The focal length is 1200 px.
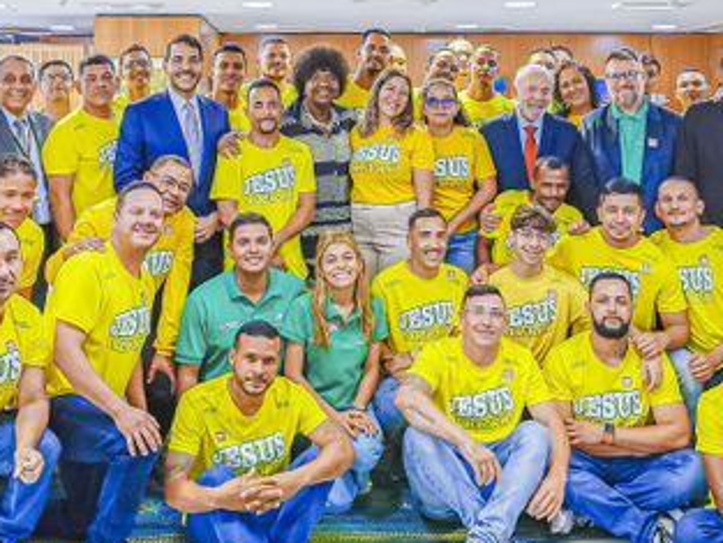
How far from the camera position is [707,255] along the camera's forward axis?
14.5ft

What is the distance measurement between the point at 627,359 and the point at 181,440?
1543 mm

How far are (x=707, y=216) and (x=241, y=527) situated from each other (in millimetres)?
2397

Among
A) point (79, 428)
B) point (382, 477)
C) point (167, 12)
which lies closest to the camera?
point (79, 428)

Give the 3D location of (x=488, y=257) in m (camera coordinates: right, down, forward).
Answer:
(0.56, -0.06, 5.31)

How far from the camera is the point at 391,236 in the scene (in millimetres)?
5067

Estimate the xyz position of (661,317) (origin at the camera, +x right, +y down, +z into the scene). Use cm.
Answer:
(113, 17, 444)

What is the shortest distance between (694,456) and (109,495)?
192cm

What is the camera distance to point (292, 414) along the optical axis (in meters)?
3.75

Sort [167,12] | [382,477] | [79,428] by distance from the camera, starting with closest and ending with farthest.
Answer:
1. [79,428]
2. [382,477]
3. [167,12]

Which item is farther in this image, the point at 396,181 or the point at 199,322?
the point at 396,181

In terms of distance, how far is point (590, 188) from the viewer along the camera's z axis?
5.15 meters

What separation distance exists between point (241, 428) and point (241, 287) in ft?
2.19

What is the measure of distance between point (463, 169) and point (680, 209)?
3.42 feet

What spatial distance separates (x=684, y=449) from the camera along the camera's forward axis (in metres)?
4.08

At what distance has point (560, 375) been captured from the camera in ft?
13.6

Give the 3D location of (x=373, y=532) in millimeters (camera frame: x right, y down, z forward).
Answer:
(42, 917, 4219)

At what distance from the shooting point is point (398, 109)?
497 centimetres

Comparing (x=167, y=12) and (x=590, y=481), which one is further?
(x=167, y=12)

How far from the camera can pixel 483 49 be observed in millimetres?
6243

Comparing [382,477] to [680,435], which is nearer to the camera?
[680,435]

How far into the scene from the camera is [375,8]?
10145 millimetres

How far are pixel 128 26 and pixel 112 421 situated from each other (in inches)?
304
